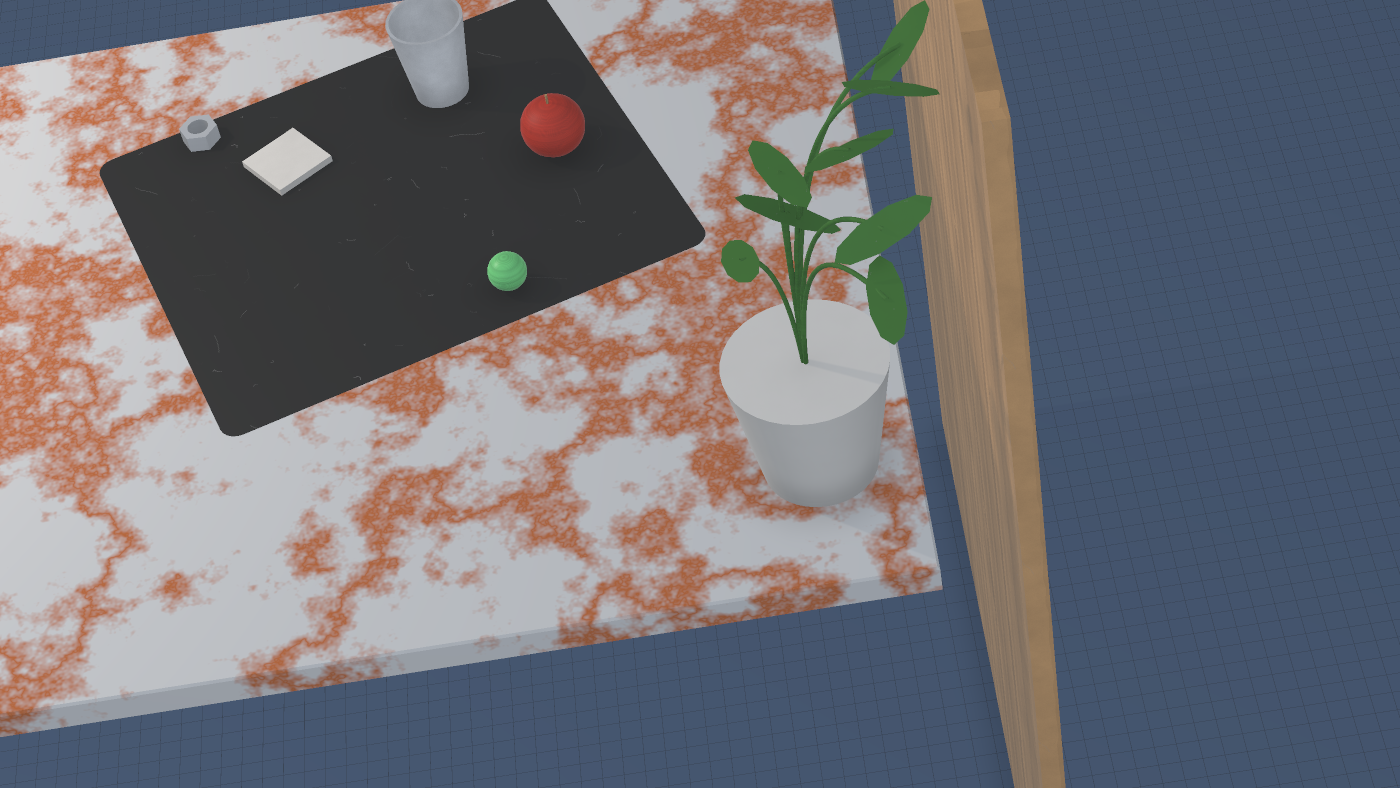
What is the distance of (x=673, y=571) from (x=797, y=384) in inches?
7.42

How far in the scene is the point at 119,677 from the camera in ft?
8.061

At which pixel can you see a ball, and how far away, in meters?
[507,271], 2.675 meters

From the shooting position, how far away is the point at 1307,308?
3.589 m

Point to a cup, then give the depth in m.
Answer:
(431,49), 2.819 m

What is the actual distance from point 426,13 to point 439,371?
41.4 cm

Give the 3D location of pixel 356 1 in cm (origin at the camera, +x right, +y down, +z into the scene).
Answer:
(-48.4, -55.3, 423.4)

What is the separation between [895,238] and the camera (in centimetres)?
220.9

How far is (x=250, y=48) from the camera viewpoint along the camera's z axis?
2.986 meters

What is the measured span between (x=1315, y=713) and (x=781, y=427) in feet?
3.443

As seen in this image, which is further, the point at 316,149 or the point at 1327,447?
the point at 1327,447

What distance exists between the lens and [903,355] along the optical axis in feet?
11.900

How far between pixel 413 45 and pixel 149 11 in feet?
5.159

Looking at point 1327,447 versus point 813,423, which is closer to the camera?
point 813,423

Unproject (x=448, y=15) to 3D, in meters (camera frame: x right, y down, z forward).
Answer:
(-0.240, -0.361, 2.867)

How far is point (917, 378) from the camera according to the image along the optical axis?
359.8cm

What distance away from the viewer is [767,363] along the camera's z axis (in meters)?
2.424

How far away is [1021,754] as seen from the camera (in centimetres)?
291.6

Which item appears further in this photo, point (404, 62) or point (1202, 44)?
point (1202, 44)
